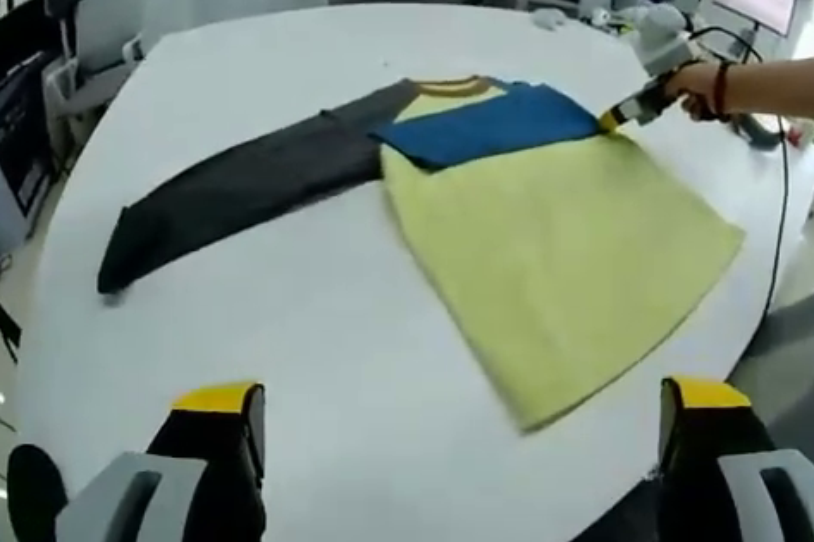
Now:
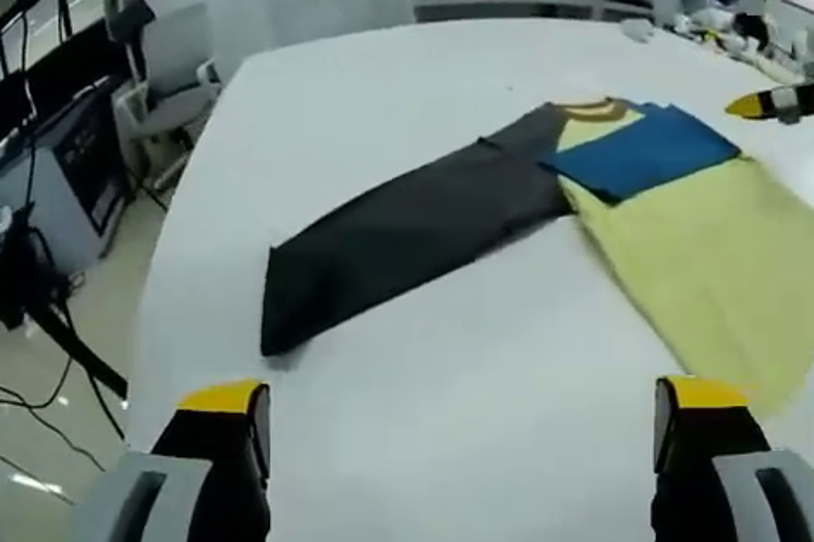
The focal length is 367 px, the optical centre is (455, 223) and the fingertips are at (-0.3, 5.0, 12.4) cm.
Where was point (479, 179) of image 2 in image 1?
[301, 146]
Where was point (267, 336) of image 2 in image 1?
[103, 277]
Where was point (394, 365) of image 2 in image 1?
[191, 303]
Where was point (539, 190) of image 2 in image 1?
[354, 156]
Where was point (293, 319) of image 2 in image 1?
[124, 264]
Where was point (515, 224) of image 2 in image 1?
[319, 186]
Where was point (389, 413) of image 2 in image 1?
[180, 343]
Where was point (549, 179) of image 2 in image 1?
[370, 147]
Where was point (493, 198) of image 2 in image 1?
[304, 163]
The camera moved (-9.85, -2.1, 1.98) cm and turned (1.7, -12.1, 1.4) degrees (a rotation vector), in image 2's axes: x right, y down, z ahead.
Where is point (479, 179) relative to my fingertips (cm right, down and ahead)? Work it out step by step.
Same point in image 1: (301, 146)
Lens distortion: too large to triangulate
Depth ≈ 33.9 cm
Right of the camera = (x - centre x) × depth / focal length = (479 - 455) × 33.9 / 367 = 2.2 cm
Down from the camera = (y - centre y) × depth / focal length = (179 - 223) × 33.9 / 367 = -4.1 cm
Offset = (right, down, depth) - fingertips = (2.2, -4.1, 33.9) - (-0.3, 5.0, 12.4) = (2.5, -9.1, 21.5) cm
Would the fingertips close on that exact spot? no
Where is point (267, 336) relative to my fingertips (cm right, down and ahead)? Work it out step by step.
Same point in image 1: (103, 277)
Lens distortion: too large to triangulate
Depth ≈ 21.0 cm
Right of the camera ≈ -12.4 cm
Down from the camera ≈ 7.4 cm
Offset = (right, down, depth) - fingertips = (-12.4, 7.4, 21.0) - (-0.3, 5.0, 12.4) = (-12.1, 2.4, 8.6) cm
Would the fingertips close on that exact spot? no
